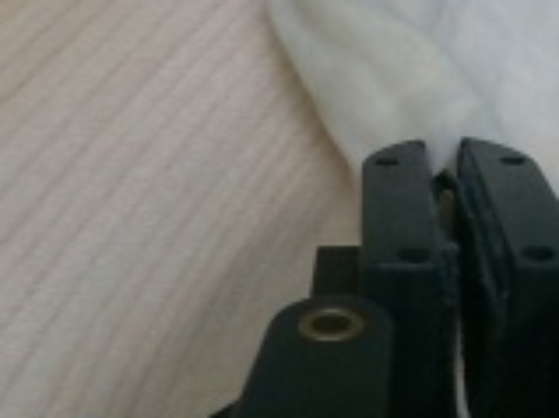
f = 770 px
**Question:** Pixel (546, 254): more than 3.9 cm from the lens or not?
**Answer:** yes

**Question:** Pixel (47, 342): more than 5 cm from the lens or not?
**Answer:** yes

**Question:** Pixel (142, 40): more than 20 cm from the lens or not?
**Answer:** no

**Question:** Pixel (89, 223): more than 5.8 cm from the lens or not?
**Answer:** yes

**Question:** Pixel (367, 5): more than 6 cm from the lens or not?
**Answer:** yes

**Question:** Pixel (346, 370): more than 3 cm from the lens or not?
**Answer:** yes

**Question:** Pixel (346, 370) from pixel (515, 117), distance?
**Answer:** 6.8 cm or so.

